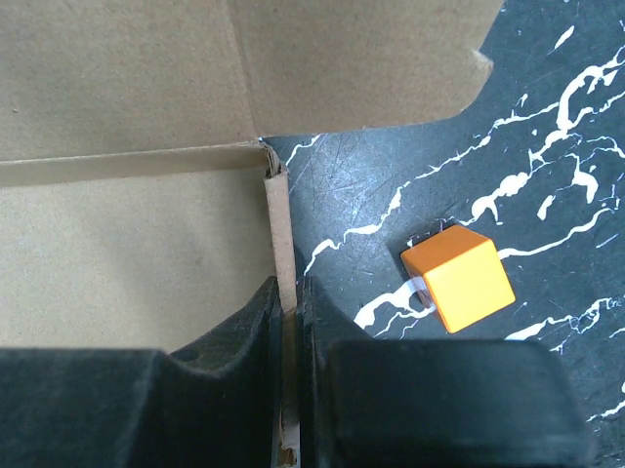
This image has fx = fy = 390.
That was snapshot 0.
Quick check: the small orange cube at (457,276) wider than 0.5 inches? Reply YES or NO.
YES.
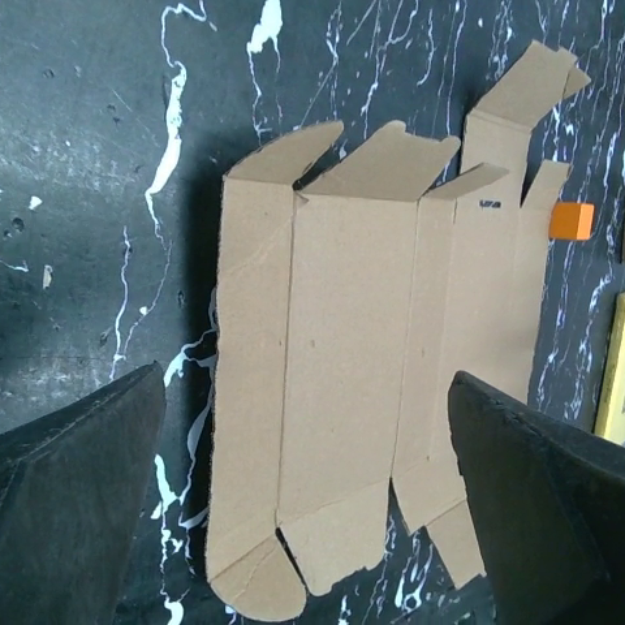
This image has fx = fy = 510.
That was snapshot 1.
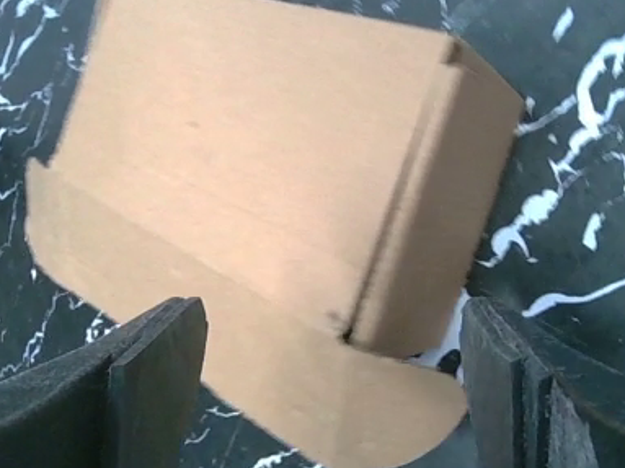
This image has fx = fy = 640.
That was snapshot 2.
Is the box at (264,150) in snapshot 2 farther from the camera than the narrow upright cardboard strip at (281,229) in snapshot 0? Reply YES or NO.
YES.
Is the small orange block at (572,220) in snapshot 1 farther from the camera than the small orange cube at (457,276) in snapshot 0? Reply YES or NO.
YES.
